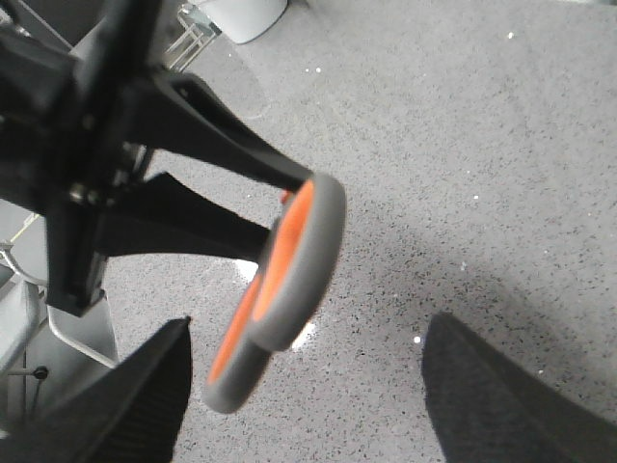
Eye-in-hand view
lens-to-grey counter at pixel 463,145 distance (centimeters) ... 44.9
